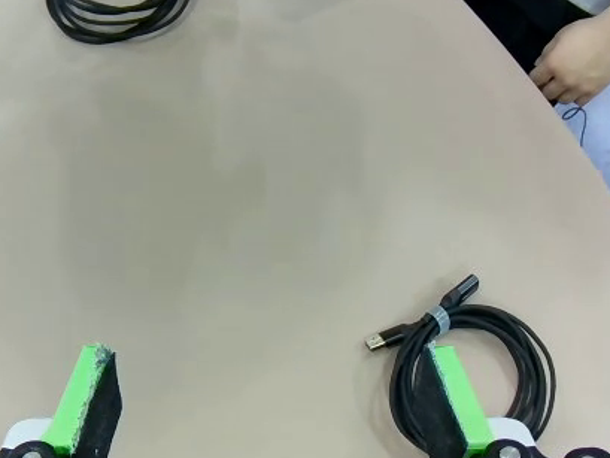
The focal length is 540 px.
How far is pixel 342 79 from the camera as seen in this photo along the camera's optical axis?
1.561ft

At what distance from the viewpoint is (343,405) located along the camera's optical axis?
0.377 m

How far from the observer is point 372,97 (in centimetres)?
47.3

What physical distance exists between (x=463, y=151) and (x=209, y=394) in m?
0.298

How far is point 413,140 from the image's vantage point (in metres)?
0.462

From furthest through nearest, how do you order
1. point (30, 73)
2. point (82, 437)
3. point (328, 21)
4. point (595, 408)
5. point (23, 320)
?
1. point (328, 21)
2. point (30, 73)
3. point (595, 408)
4. point (23, 320)
5. point (82, 437)

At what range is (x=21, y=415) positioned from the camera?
0.340 meters

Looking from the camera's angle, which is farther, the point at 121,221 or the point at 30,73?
the point at 30,73

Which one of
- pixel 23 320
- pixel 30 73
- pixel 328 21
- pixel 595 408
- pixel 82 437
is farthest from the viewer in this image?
pixel 328 21

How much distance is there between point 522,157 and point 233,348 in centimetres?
31.3

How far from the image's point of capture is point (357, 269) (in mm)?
415

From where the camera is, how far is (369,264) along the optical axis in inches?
16.43

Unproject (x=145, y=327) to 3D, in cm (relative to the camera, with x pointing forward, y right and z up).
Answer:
(37.7, -11.6, -7.3)

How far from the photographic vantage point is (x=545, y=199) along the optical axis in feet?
1.516

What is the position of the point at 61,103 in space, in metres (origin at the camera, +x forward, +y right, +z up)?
(0.432, -0.213, 0.112)

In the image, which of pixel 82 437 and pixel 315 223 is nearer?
pixel 82 437

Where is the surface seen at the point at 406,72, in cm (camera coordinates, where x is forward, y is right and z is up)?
(48.9, 9.8, 14.7)

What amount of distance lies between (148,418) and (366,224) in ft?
0.734

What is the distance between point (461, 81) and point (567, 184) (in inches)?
5.58

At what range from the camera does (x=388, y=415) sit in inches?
14.90

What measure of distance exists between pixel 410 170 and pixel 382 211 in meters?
0.048

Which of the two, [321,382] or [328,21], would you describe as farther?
[328,21]

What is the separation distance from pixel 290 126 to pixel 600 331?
331mm
